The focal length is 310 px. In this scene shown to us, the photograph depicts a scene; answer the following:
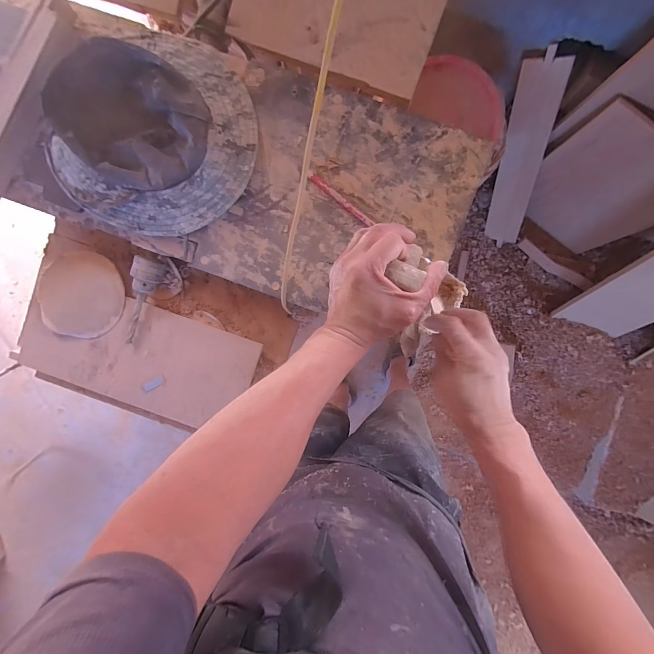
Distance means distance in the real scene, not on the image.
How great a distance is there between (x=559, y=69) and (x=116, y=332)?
1.180 metres

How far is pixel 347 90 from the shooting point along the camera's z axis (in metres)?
0.491

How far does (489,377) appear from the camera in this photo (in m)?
0.312

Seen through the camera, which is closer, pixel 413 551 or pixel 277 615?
pixel 277 615

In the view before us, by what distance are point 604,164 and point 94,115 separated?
115.6cm

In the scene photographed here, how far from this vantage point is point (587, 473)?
127.1cm

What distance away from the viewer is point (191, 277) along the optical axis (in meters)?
0.624

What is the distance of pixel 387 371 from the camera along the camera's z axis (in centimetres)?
124.9

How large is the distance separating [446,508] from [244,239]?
54.8 cm

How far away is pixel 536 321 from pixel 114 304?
4.309 ft

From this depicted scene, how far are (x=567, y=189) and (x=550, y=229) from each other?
18.1 cm

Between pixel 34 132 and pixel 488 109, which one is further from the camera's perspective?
pixel 488 109

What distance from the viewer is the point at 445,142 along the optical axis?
488 mm

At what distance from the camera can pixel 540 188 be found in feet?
3.213

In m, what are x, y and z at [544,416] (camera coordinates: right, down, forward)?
(0.883, 0.362, 1.267)

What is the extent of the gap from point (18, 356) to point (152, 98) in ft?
1.979

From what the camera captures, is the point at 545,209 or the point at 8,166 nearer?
the point at 8,166

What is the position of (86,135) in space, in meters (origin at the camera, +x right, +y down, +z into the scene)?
(-0.373, -0.298, 0.486)

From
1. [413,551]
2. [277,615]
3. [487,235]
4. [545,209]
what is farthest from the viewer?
[487,235]

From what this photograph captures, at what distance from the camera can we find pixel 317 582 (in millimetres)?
251

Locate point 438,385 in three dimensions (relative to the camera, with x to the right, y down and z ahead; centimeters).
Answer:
(11.8, 6.2, 33.0)

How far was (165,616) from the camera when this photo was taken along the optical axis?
17.8cm

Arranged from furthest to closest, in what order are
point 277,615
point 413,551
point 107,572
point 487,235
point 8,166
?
1. point 487,235
2. point 8,166
3. point 413,551
4. point 277,615
5. point 107,572
